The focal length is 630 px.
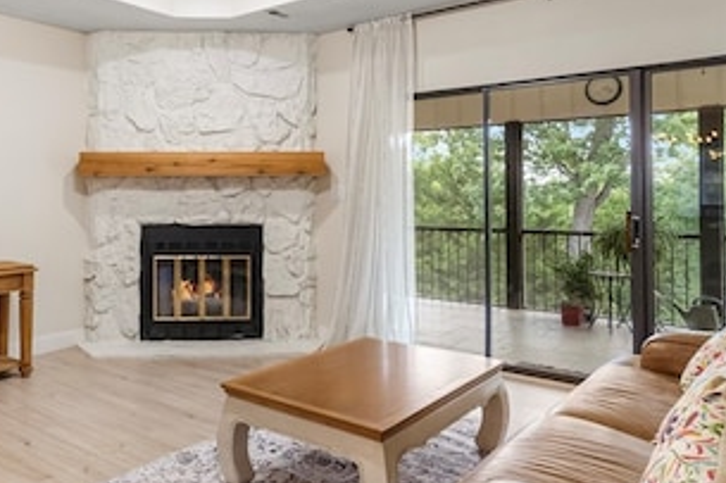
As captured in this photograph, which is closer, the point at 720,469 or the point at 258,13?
the point at 720,469

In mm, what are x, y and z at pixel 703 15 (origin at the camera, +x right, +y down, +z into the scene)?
(1752, -1241, 3840)

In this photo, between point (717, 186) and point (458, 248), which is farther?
point (458, 248)

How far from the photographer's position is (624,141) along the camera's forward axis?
4.25 metres

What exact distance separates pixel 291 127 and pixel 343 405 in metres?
3.03

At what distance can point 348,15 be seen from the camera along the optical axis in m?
4.55

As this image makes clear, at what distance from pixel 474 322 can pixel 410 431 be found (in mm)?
3667

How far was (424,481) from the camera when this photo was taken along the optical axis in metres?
2.88

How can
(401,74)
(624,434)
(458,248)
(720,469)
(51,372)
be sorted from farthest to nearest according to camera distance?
(458,248), (401,74), (51,372), (624,434), (720,469)

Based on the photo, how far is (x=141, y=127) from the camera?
4605 mm

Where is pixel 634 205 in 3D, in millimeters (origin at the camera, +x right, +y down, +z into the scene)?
(1516, -237, 4209)

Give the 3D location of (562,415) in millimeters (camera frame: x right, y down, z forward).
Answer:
(619, 566, 2381)

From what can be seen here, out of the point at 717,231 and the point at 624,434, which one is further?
the point at 717,231

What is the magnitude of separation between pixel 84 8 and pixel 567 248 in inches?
148

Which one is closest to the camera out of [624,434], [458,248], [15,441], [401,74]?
[624,434]

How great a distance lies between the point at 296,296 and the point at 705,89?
2.93 m

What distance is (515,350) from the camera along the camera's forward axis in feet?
16.3

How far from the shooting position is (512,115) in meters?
4.59

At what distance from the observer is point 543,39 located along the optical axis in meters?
4.26

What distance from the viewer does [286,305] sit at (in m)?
5.07

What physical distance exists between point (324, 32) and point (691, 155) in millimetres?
2585

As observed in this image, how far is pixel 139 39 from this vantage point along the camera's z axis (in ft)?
14.9

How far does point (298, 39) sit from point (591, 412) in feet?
11.8
